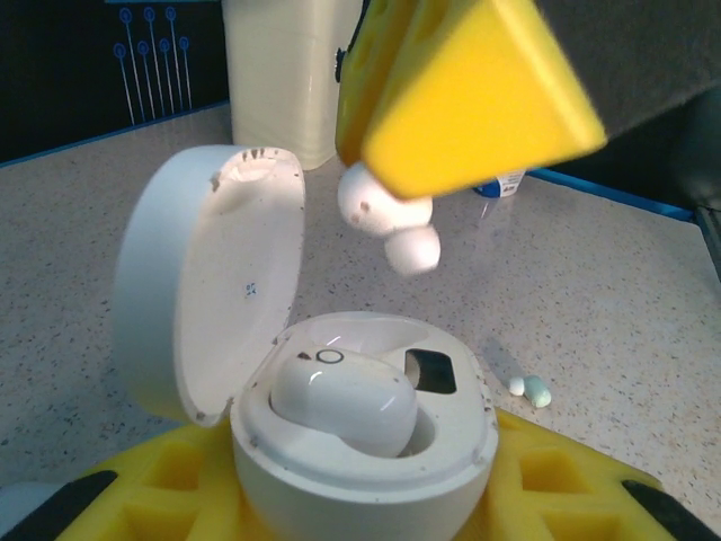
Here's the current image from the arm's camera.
Operator: For this image, is the camera closer to the surface at [245, 170] or not, when compared with the surface at [121, 435]? Reply YES or NO.
Robot: YES.
Operator: how much behind the surface at [188, 464] is the surface at [368, 51]
Answer in a sentence.
Robot: The depth gap between the surface at [188, 464] and the farther surface at [368, 51] is 1.4 in.
Operator: If I drew a straight line from the surface at [121, 435] to the round white charging case at [371, 463], how long would it be? Answer in a sentence.
Robot: Between the surface at [121, 435] and the round white charging case at [371, 463], the distance is 9.2 in.
Operator: Please tell me the depth of the round white charging case at [371, 463] as seen from the camera. Answer in a sentence.
Robot: In this image, the depth of the round white charging case at [371, 463] is roughly 2.0 in.
Operator: I want to know how far the surface at [641, 374] is from the camera. Answer in a sentence.
Robot: The surface at [641, 374] lies at roughly 12.7 in from the camera.
Operator: Does the surface at [330, 329] lie beyond 6 in of the camera? Reply YES or NO.
Robot: NO.
Operator: What's the depth of the surface at [522, 330] in this frame? Answer in a sentence.
Robot: Looking through the camera, the surface at [522, 330] is about 13.6 in away.
